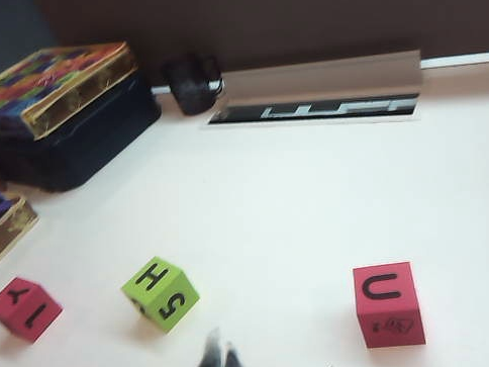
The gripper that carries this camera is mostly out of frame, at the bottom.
### Where along the depth axis is the red block at column 388, row 313, counting from the camera? I need it in mm. Roughly is fine.
It's about 375 mm away.

### Where along the depth axis is the green block at column 160, row 289, counting from the camera? I need it in mm. Roughly is fine.
It's about 475 mm away.

### Determine the left-right offset of the red block at column 388, row 313 from the fingertips. I need it in mm. Roughly is fine.
105 mm to the right, roughly.

### State the lateral offset of the green block at column 160, row 289 with respect to the gripper tips. I need it in mm. Roughly is fine.
For the green block at column 160, row 289: 106 mm to the left.

